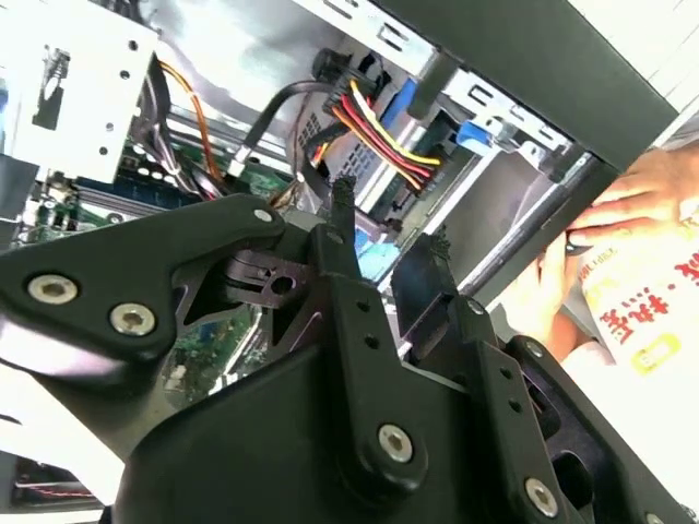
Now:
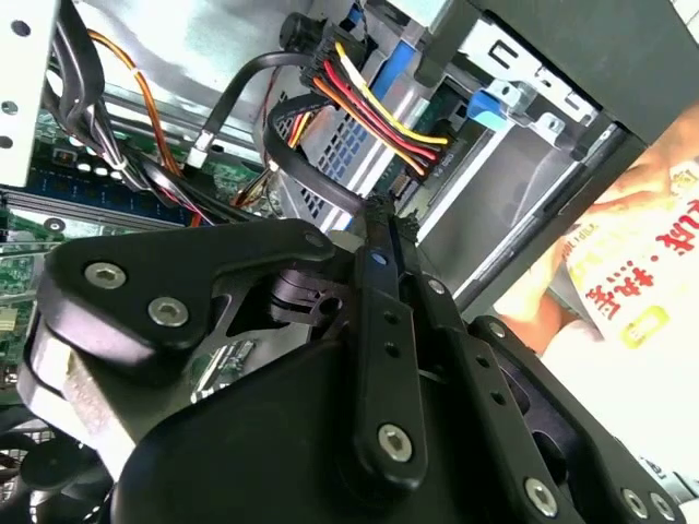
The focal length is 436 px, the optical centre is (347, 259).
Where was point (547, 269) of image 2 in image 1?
[558, 286]
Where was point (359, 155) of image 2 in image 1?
[370, 171]
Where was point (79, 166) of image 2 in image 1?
[139, 170]
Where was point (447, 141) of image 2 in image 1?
[439, 162]
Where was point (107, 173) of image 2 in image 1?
[161, 177]
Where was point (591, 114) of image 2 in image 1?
[565, 144]
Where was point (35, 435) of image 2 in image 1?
hidden
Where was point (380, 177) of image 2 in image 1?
[385, 189]
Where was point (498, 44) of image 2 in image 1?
[475, 87]
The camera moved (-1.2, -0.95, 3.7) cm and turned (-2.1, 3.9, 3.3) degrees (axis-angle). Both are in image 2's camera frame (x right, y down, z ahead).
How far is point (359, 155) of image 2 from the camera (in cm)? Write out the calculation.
Match in image 1: (370, 171)
Lens distortion: small
Corrected for the turn = (370, 171) rotated by (2.1, -3.9, -3.3) degrees = (335, 154)
Shift in x = 335 - 359 = -24 px
Pixels from centre = 335 - 347 = -12 px
Depth = (focal length * move right - pixels from centre * move ahead) / shift = (436 * (-1.2) - (-12) * 3.7) / (-24) = (-523.2 - (-44.4)) / (-24) = -478.8 / (-24) = 19.9 cm
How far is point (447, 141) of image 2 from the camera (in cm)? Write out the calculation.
Match in image 1: (439, 162)
Lens distortion: small
Corrected for the turn = (439, 162) rotated by (2.1, -3.9, -3.3) degrees = (403, 142)
Shift in x = 403 - 447 = -44 px
Pixels from centre = 403 - 347 = 56 px
Depth = (focal length * move right - pixels from centre * move ahead) / shift = (436 * (-1.2) - 56 * 3.7) / (-44) = (-523.2 - 207.2) / (-44) = -730.4 / (-44) = 16.6 cm
